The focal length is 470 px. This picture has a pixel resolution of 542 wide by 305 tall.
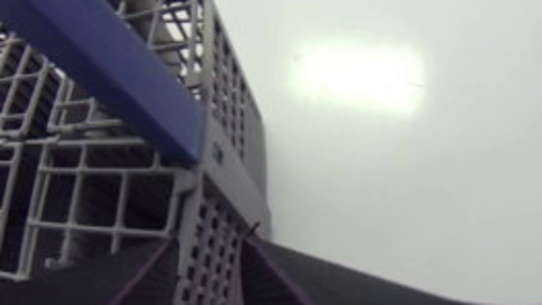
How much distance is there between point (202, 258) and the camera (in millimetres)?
156

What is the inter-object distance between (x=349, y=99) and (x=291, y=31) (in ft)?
0.213

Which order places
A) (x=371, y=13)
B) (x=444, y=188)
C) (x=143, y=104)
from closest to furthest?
(x=143, y=104) → (x=444, y=188) → (x=371, y=13)

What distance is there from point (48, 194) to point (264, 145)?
14.1cm

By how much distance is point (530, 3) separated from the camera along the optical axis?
0.275 metres

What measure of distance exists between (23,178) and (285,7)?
21.6 cm

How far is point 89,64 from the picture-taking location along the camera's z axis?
99 millimetres

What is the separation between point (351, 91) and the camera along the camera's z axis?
275 millimetres

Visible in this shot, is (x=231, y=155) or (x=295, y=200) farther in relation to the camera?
(x=295, y=200)

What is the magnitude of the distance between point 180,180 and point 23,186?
0.066m

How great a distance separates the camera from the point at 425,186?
0.243 m

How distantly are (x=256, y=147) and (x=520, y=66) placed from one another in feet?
0.564

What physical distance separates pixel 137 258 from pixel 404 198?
0.187 m

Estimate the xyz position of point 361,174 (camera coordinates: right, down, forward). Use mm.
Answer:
(50, 12, 253)

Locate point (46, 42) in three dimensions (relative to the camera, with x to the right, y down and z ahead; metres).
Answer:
(-0.048, -0.024, 0.090)

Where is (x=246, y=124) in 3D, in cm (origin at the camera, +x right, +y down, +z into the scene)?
(-1.2, -1.3, 22.4)

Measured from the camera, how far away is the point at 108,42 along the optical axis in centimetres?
10.3

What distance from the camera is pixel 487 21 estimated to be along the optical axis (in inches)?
10.87

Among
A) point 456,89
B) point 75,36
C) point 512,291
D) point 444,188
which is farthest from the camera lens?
point 456,89

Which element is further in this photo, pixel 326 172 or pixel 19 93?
pixel 326 172

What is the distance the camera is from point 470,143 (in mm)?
247

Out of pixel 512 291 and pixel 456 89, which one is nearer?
pixel 512 291

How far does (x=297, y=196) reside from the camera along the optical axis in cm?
25.5
